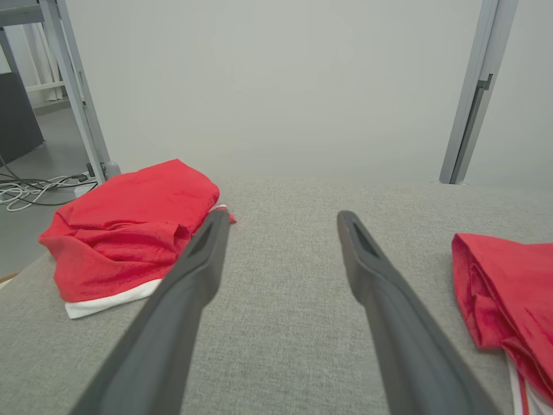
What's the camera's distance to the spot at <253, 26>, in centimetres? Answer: 63.1
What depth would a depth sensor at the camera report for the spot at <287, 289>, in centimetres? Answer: 25.3
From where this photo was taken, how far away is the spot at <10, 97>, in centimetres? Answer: 158.5
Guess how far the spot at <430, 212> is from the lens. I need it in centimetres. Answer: 34.5
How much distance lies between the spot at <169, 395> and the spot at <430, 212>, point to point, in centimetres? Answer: 35.9
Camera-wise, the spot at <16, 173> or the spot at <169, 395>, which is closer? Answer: spot at <169, 395>
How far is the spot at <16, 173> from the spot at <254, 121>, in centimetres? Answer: 156.2
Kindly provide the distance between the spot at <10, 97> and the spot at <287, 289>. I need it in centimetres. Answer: 213.0
